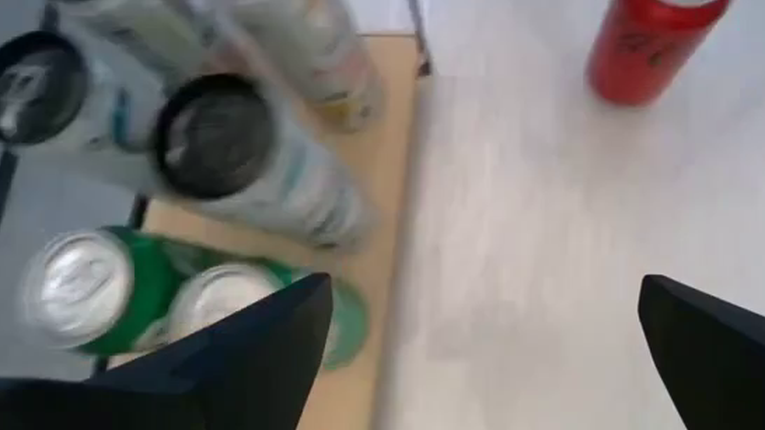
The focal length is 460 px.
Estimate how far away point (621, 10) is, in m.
0.283
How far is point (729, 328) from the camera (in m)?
0.074
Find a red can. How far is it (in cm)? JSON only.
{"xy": [670, 3], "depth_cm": 25.3}
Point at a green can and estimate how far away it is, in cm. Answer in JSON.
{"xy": [107, 276], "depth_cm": 20.1}
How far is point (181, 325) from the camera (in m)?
0.196
